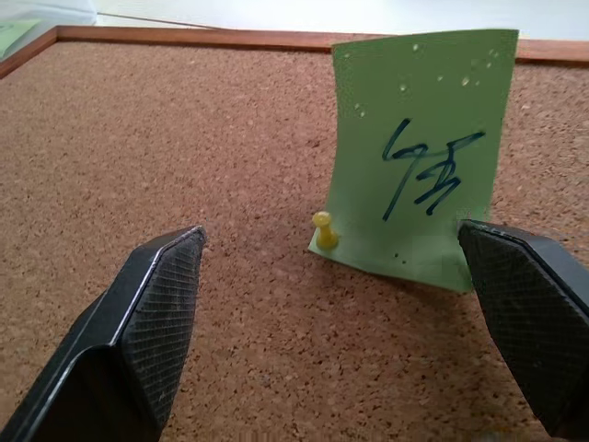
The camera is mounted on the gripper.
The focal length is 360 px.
[request] For someone being photographed and looking back at this camera, is the green note on their right or left?
[reply] left
[request] If this photo were cropped to just its left half, would most of the green note survive the crop?
[reply] no
[request] Would taping a card over the right half of the image leave the corkboard at (133, 143) mostly uncovered?
[reply] yes
